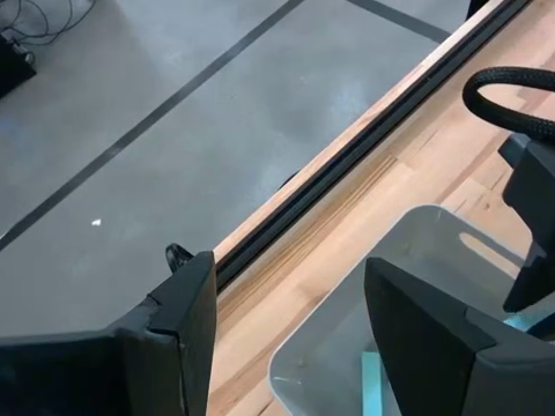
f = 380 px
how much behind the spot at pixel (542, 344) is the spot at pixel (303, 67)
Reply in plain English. It's 1.67 metres deeper.
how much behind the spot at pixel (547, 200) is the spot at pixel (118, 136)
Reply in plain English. It's 1.66 metres deeper.
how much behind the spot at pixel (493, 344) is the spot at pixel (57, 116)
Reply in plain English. It's 1.96 metres deeper.
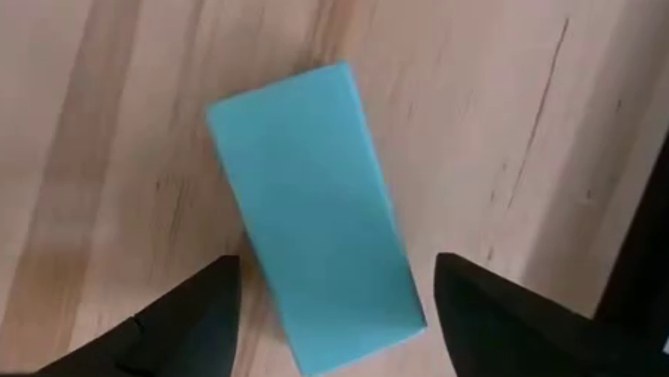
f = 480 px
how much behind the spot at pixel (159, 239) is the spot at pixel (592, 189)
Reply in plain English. It's 0.02 metres deeper.
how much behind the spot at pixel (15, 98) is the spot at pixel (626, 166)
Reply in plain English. It's 0.03 metres deeper.
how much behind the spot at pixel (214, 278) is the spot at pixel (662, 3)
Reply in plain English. It's 0.03 metres deeper.
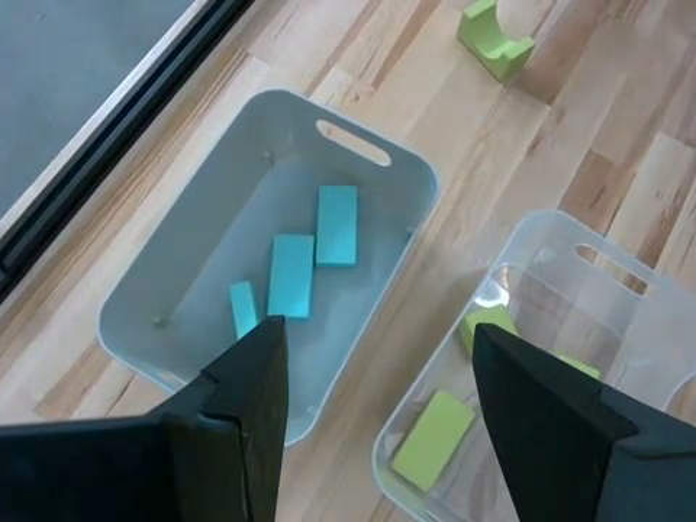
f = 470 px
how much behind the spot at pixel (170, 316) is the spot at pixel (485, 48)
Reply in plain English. It's 0.06 metres deeper.
